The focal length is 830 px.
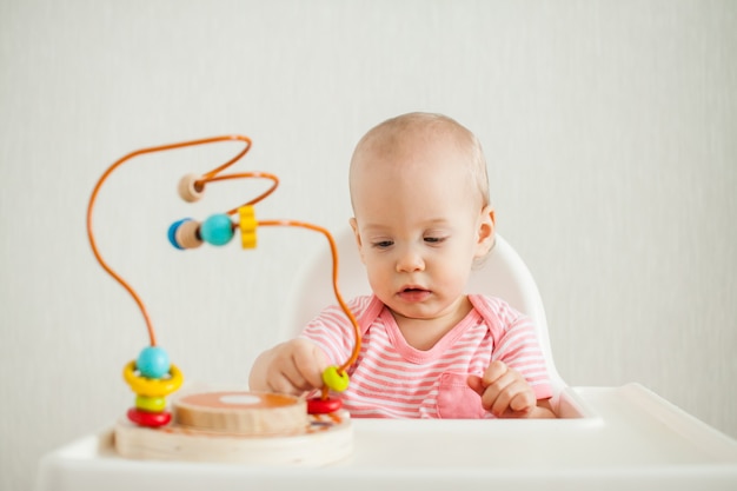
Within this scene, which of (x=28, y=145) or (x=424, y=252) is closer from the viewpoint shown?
(x=424, y=252)

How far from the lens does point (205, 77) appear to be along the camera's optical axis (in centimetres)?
219

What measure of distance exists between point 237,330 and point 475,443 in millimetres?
1625

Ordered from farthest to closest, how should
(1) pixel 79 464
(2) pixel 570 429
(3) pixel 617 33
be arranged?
1. (3) pixel 617 33
2. (2) pixel 570 429
3. (1) pixel 79 464

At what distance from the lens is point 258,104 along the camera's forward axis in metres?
2.18

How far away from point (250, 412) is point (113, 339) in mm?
1817

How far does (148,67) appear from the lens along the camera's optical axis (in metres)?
2.22

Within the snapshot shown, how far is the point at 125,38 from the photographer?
7.34 feet

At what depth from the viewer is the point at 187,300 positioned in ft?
7.29

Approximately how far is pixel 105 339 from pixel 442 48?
119cm

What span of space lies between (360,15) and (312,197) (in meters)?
0.49

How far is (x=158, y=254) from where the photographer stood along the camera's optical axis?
2234 mm

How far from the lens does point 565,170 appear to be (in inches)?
83.1

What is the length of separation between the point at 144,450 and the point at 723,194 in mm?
1879

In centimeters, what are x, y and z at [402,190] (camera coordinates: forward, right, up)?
(92, 4, 6)

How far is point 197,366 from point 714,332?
134 centimetres

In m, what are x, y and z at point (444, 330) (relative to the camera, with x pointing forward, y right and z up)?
(1.01, 0.09, -0.10)

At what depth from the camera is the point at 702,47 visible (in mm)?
2094

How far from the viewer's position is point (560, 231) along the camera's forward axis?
2.12 m

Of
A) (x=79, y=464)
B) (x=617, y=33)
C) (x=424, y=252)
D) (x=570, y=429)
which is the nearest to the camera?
(x=79, y=464)

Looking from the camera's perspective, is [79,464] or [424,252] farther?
[424,252]

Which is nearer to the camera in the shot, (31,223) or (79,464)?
(79,464)

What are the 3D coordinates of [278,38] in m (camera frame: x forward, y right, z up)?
(2.18, -0.24, 0.54)
